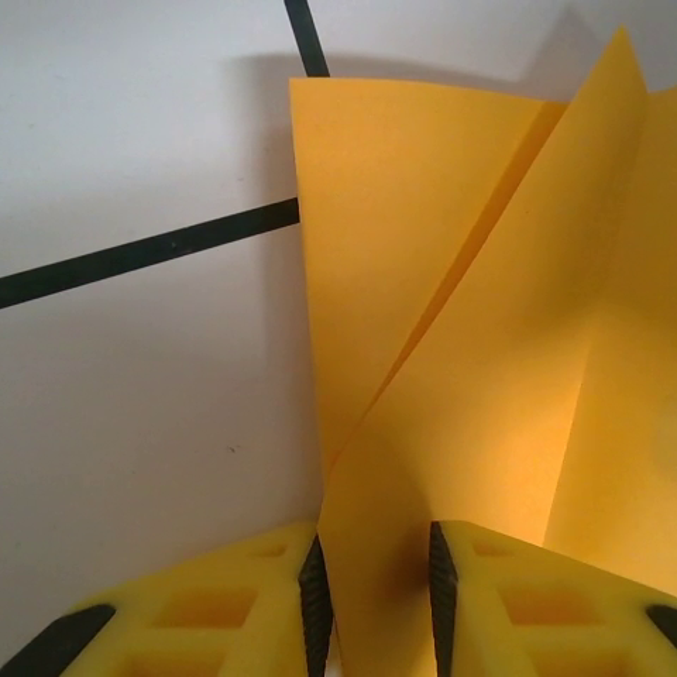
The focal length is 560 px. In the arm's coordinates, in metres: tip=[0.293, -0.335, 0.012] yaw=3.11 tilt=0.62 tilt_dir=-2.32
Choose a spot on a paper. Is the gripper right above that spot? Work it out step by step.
Paper: at (545, 353)
Spot straight below the gripper: (380, 544)
Error right in the image ≈ 0.034 m
Error up in the image ≈ 0.031 m
Image right, in the arm's axes = (cos(yaw), sin(yaw)) = (cos(3.11), sin(3.11)) = (-1.000, 0.032)
Image up, in the arm's axes = (-sin(yaw), cos(yaw)) = (-0.032, -1.000)
Move = error right × image right + error up × image up = 0.034 × (-1.000, 0.032) + 0.031 × (-0.032, -1.000) = (-0.035, -0.030) m
New position = tip + move = (0.293, -0.335) + (-0.035, -0.030) = (0.258, -0.365) m
Length of the move = √((-0.035)² + (-0.030)²) = 0.046 m
Lined up (within 0.02 m)? 0.046 ≥ 0.02, so no
